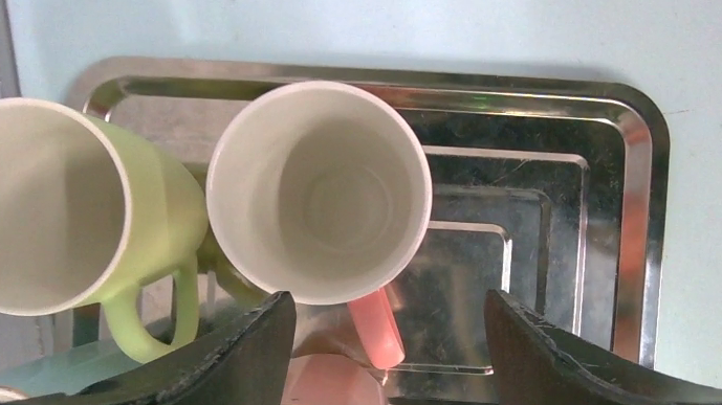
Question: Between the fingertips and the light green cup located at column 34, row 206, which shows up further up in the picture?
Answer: The light green cup located at column 34, row 206.

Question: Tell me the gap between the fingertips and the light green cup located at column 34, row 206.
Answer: 18.2 centimeters.

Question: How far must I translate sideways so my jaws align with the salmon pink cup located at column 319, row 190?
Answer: Left by 4.1 centimeters.

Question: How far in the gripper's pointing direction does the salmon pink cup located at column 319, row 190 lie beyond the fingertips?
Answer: 11.4 centimeters.

